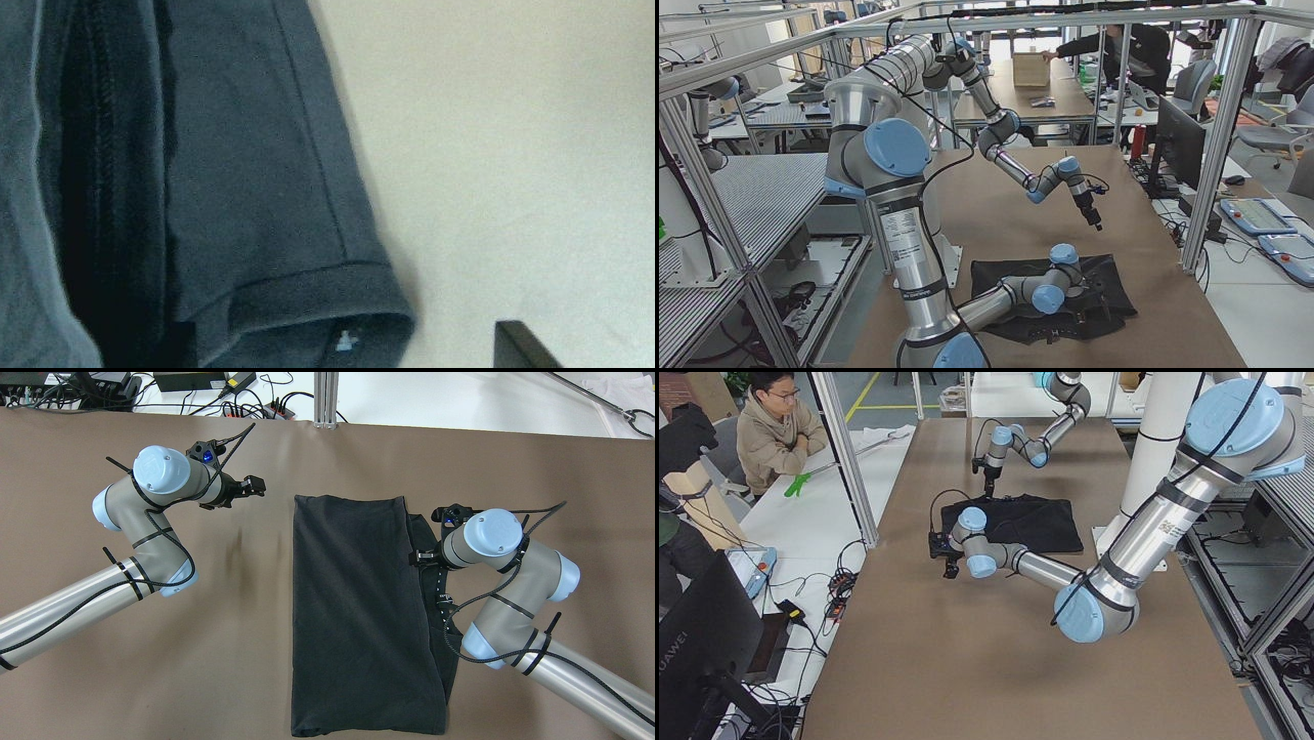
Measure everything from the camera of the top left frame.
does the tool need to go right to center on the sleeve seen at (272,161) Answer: no
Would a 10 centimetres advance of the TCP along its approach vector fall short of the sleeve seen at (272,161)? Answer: no
